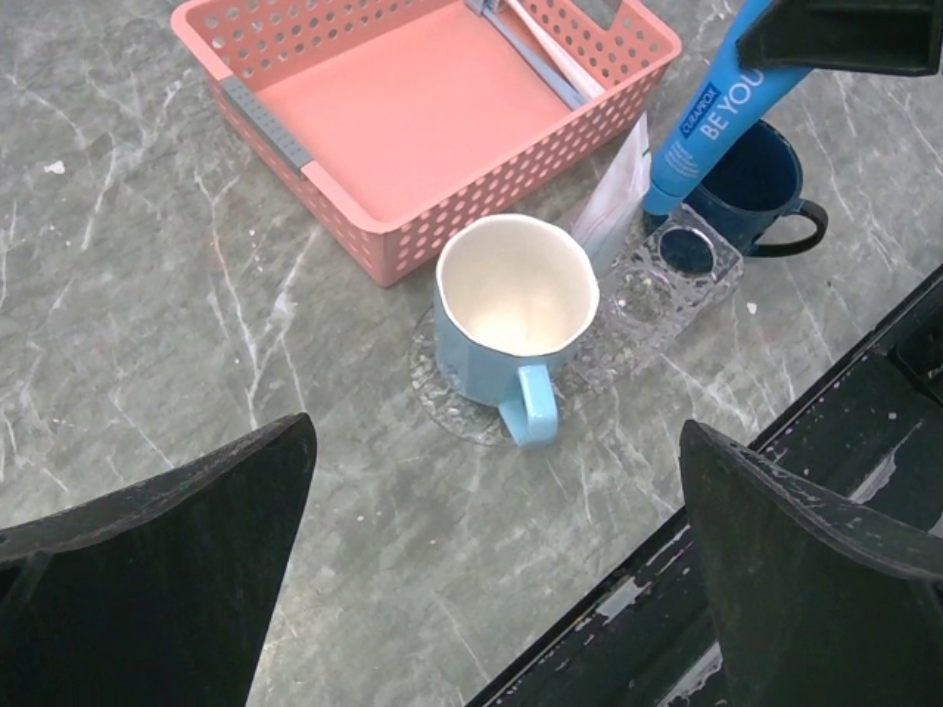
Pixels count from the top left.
| the tube at column 737, row 95 or the dark blue mug at column 750, row 195 nearest fingertips | the tube |
| forward fingertip travel left to the pale mug at column 516, row 283 | 18.2 centimeters |
